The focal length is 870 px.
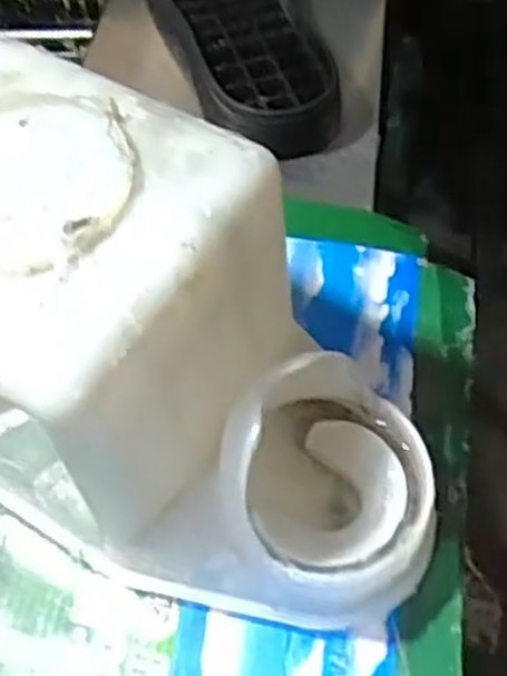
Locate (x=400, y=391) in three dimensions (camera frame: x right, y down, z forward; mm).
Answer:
(76, 27, 448)

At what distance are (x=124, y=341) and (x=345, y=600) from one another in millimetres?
159

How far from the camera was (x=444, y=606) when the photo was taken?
14.60 inches

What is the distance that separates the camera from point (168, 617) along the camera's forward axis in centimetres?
39.0

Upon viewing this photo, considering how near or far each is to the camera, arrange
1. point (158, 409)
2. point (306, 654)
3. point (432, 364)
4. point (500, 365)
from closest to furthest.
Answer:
point (158, 409)
point (306, 654)
point (432, 364)
point (500, 365)

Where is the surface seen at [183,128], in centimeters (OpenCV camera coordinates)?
(-2.6, -7.8, 32.0)

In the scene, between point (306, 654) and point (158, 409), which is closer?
point (158, 409)

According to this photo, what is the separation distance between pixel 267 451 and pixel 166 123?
0.156m

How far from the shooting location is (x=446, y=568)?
38.0 cm

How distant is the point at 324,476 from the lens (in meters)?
0.401

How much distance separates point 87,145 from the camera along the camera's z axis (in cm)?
31.3

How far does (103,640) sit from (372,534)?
0.126 meters

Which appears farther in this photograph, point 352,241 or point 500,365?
point 500,365

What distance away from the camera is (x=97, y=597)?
0.397 meters

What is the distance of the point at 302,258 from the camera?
0.487 m

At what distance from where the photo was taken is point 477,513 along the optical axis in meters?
1.182

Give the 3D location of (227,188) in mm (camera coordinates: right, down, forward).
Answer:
(-9, -53, 309)

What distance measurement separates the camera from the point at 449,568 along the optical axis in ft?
1.242

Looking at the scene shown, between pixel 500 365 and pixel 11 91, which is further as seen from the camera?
pixel 500 365

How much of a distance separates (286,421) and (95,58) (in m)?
0.756

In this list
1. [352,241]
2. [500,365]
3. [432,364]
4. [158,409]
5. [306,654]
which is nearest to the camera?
[158,409]

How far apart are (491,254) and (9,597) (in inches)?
39.93

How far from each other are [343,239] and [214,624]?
0.723 ft
